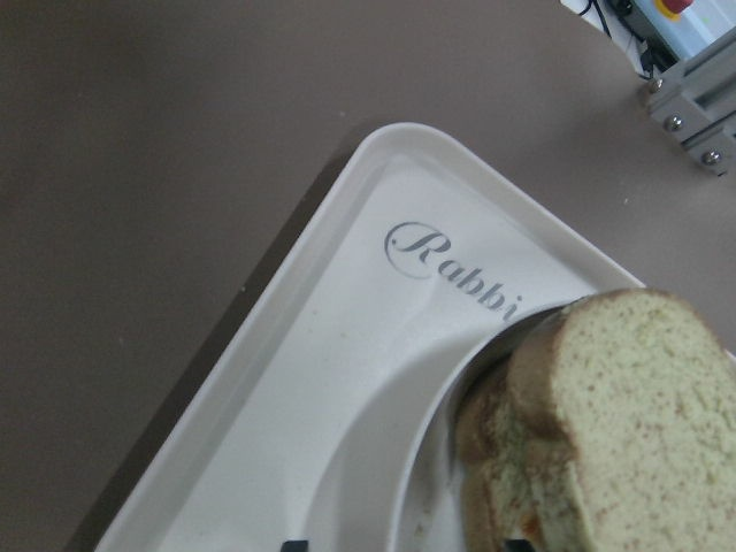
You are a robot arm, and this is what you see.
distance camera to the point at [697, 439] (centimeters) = 17.6
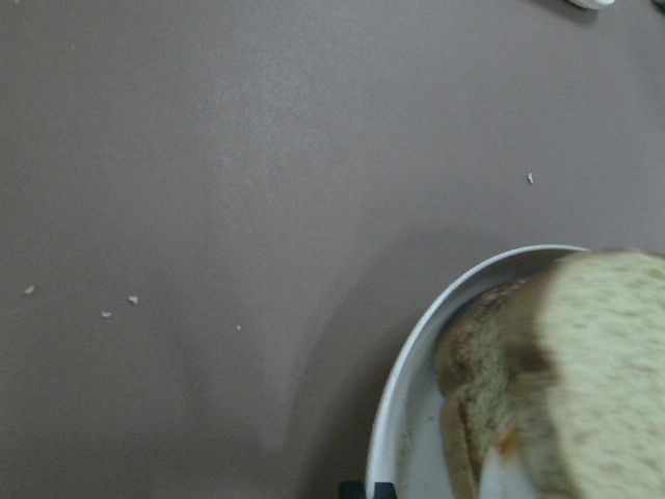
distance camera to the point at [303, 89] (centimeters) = 20.8
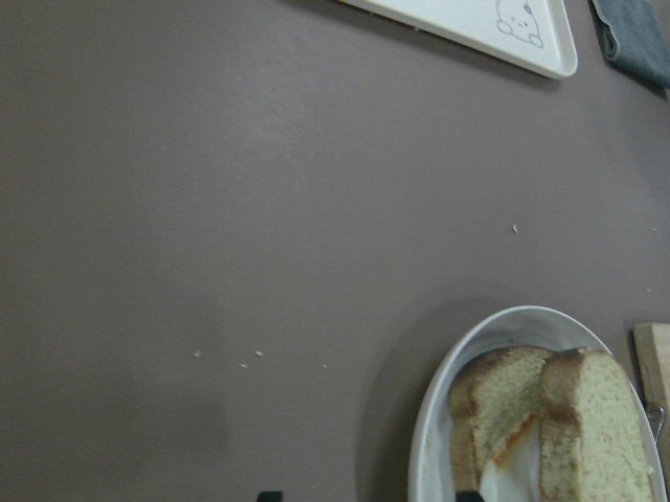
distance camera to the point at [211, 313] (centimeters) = 22.0
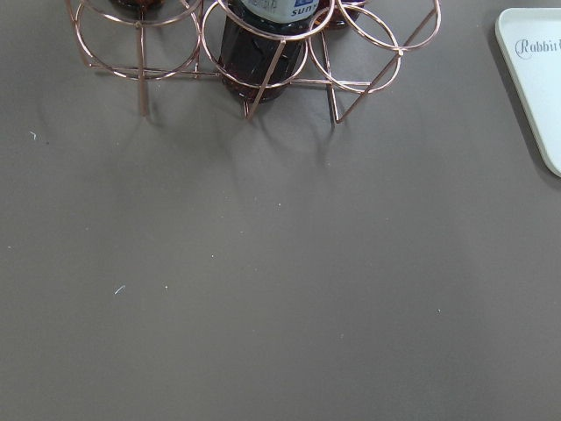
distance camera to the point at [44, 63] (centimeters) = 33.1
